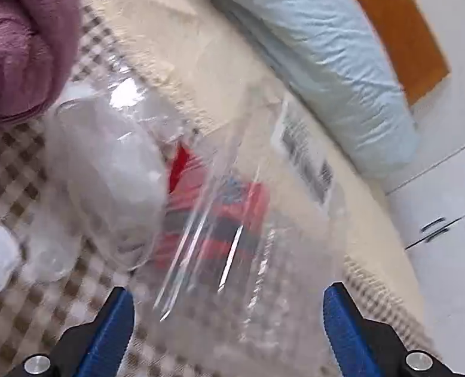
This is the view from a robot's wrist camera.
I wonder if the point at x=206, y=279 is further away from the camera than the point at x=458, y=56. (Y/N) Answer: N
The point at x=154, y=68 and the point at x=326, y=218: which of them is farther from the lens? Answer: the point at x=154, y=68
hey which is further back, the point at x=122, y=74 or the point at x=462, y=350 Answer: the point at x=462, y=350
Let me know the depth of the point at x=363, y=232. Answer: 25.8 inches
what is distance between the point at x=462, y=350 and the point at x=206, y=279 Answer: 52.8 inches
